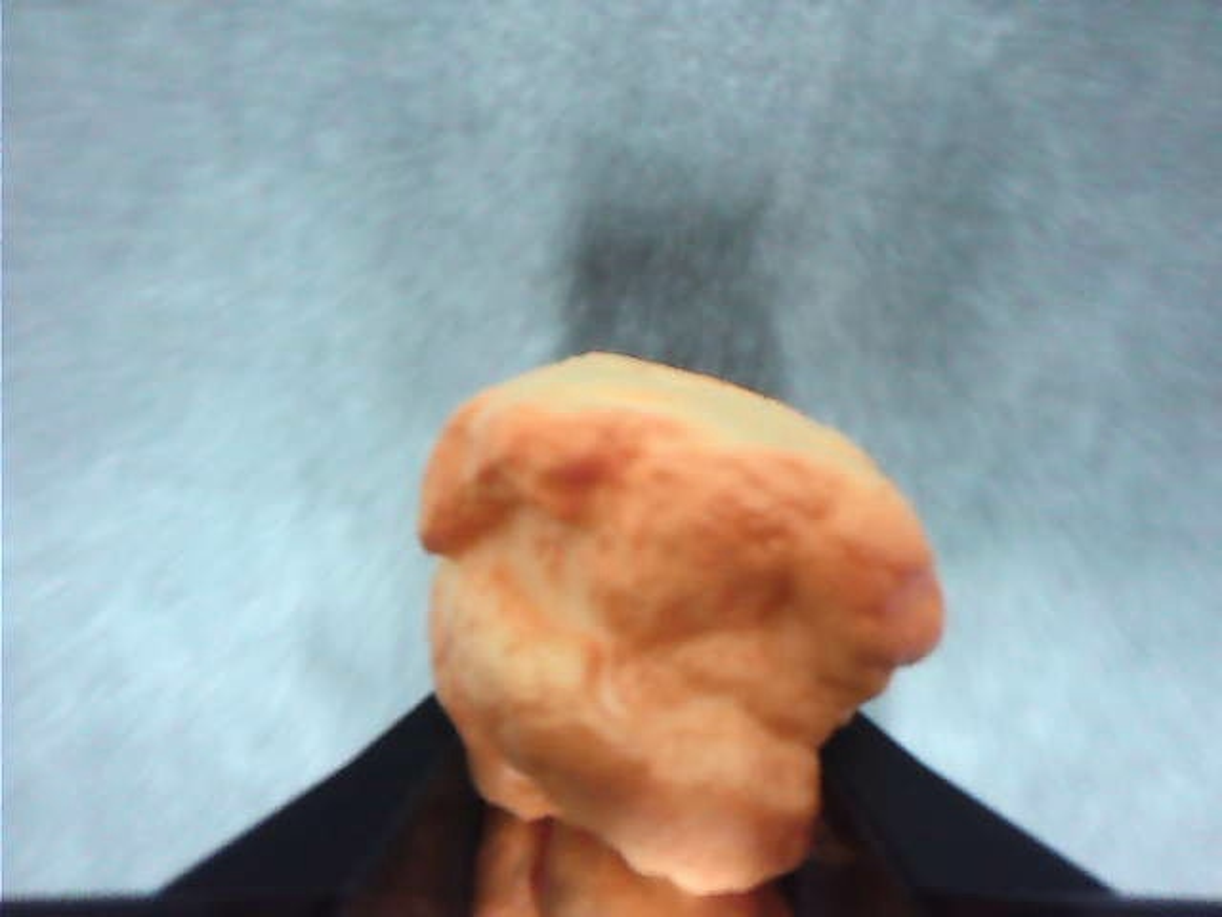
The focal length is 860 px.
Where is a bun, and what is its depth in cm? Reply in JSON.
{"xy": [671, 631], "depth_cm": 7.7}
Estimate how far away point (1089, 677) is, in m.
0.13
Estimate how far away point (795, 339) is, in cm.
12.2
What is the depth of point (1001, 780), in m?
0.14
